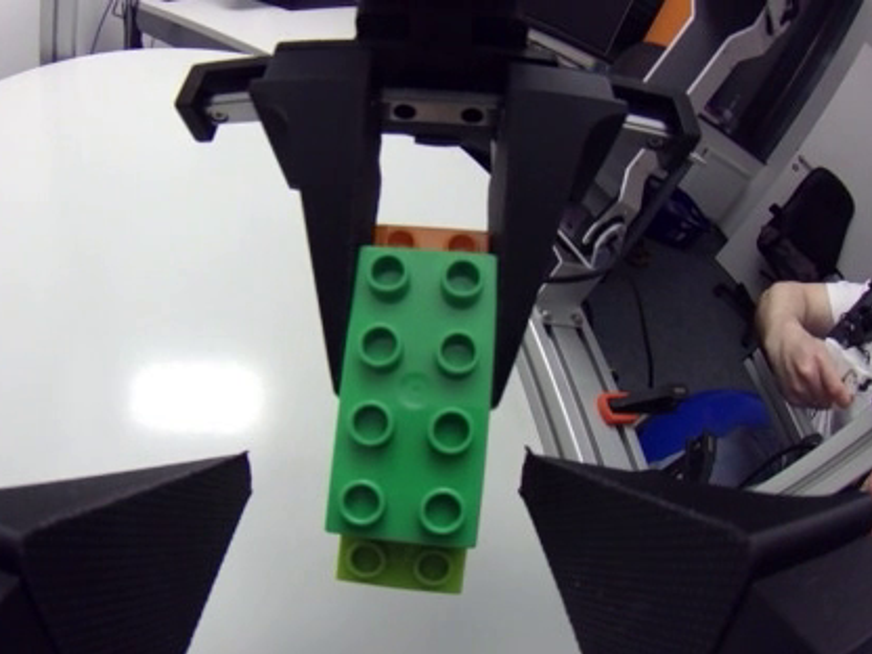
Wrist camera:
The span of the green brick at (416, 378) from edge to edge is 3.0 cm.
